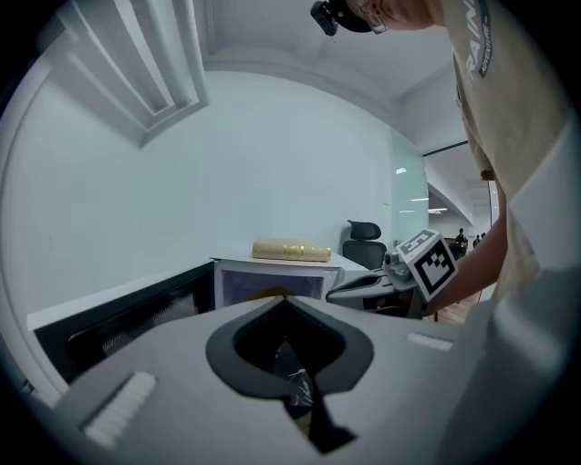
Tell me which of the surface at (379, 163) and the surface at (211, 161) is more distant from the lens. Reply in plain English.
=> The surface at (379, 163), it's more distant.
Tell me which of the surface at (336, 139) and the surface at (381, 214) is more distant from the lens. Reply in plain English.
=> The surface at (381, 214), it's more distant.
Measure how far the surface at (381, 214) and the surface at (211, 161) are from each other. Reply in plain English.
=> It comes to 1.560 meters.
Depth of the surface at (323, 140) from the viewer? Reply in plain English.
=> It's about 1.030 meters away.
How far does the camera sit from the surface at (279, 166)? Reply in plain English.
=> Looks like 0.945 meters.
Give the depth of the surface at (259, 107) relative to the camera. Reply in plain English.
=> 0.869 meters, roughly.
